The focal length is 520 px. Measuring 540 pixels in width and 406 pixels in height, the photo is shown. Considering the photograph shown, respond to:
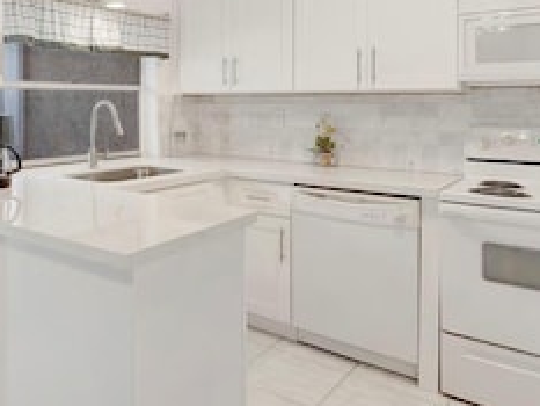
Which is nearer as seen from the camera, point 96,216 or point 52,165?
point 96,216

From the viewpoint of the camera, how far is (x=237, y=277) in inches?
73.1

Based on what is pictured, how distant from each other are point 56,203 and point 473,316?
6.28 ft

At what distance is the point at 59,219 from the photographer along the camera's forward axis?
170 cm

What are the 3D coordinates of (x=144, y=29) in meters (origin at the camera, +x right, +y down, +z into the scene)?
(-0.88, -1.22, 3.45)

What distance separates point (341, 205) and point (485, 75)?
3.08 ft

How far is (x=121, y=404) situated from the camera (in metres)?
1.44

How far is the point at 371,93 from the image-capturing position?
11.4 feet

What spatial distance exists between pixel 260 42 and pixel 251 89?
0.31 m

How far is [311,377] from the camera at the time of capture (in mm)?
2931

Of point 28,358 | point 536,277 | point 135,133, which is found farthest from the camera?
point 135,133

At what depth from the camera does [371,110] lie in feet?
11.5

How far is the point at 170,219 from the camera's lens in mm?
1713

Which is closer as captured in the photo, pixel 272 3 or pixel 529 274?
pixel 529 274

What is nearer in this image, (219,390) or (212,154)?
(219,390)

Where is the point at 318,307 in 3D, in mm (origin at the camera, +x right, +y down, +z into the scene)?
(189, 517, 3122)

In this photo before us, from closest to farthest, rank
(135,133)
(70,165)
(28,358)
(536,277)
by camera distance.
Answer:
(28,358) < (536,277) < (70,165) < (135,133)

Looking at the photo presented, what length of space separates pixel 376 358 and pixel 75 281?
6.48ft

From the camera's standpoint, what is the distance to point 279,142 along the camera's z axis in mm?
3797

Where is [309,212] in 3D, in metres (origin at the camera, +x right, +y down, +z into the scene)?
(0.16, 0.02, 3.06)

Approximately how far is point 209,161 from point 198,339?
213cm

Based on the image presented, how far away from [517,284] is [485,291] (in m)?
0.13

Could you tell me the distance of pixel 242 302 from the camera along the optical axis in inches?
74.0
